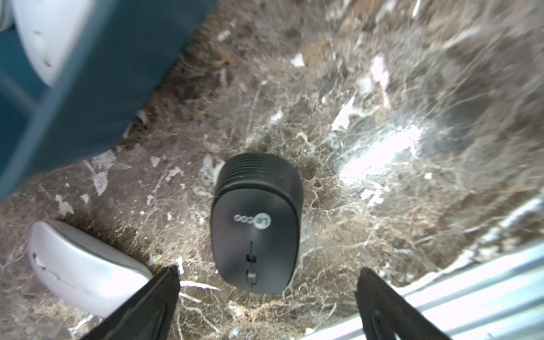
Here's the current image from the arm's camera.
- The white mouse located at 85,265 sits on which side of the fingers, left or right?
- Left.
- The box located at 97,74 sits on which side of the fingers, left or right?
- Left.
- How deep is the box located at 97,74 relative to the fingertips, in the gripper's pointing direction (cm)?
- 1.7 centimeters or so.
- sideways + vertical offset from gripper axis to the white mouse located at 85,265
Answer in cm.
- You'd move 13.6 centimeters to the left and 3.6 centimeters down.
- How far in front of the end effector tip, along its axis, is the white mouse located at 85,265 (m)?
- The white mouse located at 85,265 is 0.035 meters ahead.
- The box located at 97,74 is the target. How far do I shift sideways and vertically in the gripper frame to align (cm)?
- Aligning the claw with the box located at 97,74 in the gripper's frame takes 6.3 centimeters to the left and 8.6 centimeters up.
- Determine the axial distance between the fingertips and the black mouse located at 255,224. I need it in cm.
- Something like 2.1 centimeters.
